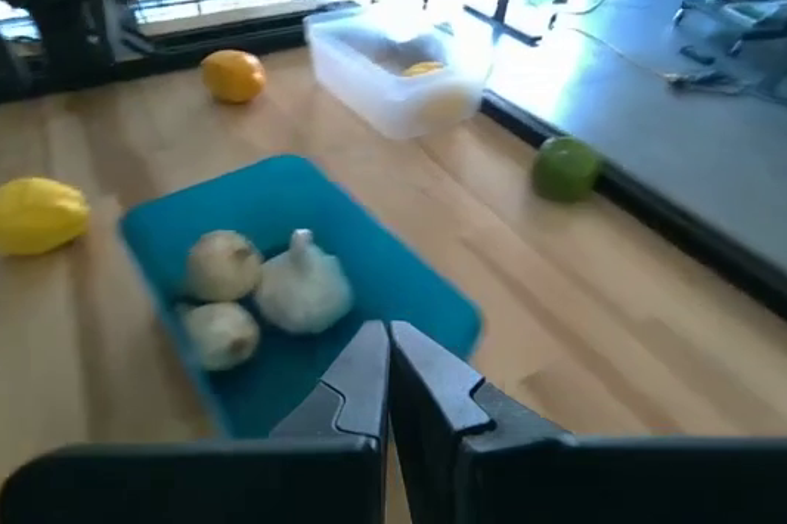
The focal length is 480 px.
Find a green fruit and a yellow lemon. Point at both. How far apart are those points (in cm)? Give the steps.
Green fruit: at (567, 164), depth ≈ 37.4 cm
Yellow lemon: at (36, 211), depth ≈ 32.3 cm
Gap across the image ≈ 38.7 cm
Depth gap = 37.4 - 32.3 = 5.1 cm
Distance = √(gap across the image² + depth gap²) = √(38.7² + 5.1²) = 39.0 cm
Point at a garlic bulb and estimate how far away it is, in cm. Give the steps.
Pixel: (304, 292)
Edge pixels: (269, 321), (335, 259)
Span in the image = √((335 - 269)² + (321 - 259)²) = 91 px
Real span ≈ 5.3 cm
Depth = focal length · real span / span in the image = 480 · 5.3 / 91 = 28.0 cm
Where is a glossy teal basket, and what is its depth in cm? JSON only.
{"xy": [272, 198], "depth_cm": 32.9}
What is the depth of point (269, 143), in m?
0.46
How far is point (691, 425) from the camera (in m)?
0.26
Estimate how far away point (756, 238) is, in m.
1.66
